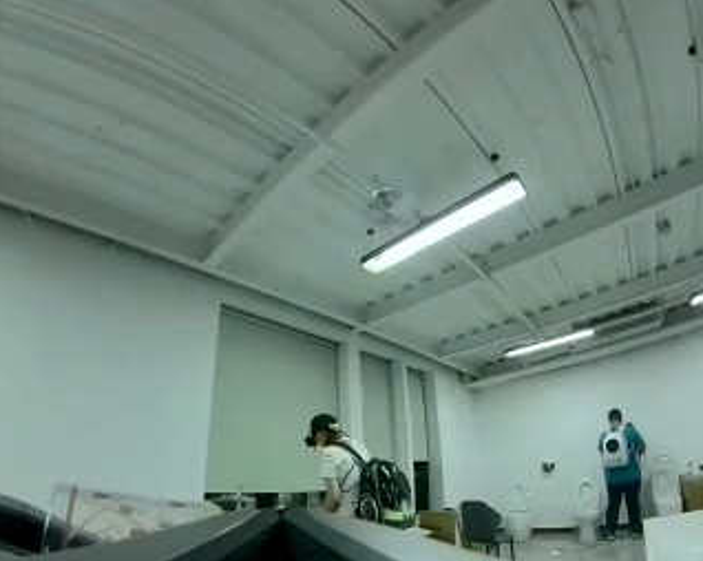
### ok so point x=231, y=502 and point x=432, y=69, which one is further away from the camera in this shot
Point x=231, y=502

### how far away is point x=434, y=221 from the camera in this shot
2.01 meters

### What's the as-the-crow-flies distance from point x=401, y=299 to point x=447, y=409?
2.10 meters

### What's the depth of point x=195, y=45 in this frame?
1.29 meters

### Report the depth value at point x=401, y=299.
3.30 meters

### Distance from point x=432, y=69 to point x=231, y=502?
2.90 meters

